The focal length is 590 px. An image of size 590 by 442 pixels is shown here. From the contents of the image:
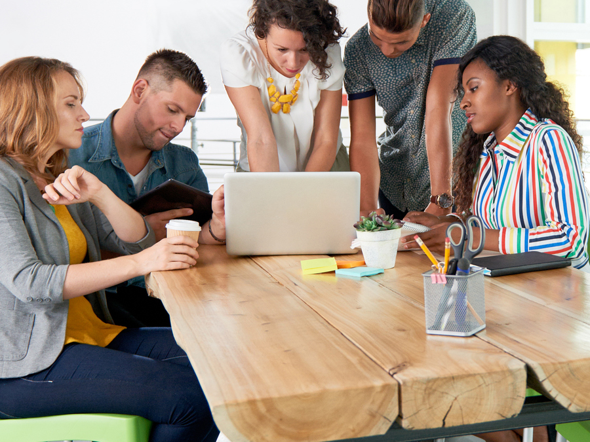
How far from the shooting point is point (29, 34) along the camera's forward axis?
4.41m

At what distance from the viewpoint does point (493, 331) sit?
812mm

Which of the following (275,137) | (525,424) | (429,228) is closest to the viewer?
(525,424)

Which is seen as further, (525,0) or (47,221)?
(525,0)

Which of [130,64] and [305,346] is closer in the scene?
[305,346]

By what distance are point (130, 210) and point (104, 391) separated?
52 cm

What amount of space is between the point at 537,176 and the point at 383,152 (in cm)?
95

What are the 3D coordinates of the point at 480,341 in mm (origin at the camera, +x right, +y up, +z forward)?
(241, -157, 772)

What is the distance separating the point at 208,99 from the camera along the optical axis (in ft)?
15.8

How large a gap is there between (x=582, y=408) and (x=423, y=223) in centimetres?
89

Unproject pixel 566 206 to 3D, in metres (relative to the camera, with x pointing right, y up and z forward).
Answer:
(0.63, 0.03, 1.39)

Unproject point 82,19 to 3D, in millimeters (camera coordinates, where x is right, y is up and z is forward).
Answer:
(-1615, 1528, 4441)

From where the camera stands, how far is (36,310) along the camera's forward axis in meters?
1.22

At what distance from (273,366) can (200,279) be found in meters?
0.53

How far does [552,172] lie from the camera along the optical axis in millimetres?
1433

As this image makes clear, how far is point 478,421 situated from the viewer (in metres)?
0.67

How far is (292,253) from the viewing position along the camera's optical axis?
4.69ft

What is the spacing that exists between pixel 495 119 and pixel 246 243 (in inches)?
31.0

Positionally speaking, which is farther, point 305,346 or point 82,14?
point 82,14

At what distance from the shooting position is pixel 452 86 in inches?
80.2

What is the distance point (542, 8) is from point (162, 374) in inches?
181

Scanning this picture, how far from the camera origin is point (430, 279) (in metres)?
0.80

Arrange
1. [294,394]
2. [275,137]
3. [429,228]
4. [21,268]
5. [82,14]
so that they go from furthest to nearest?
[82,14]
[275,137]
[429,228]
[21,268]
[294,394]
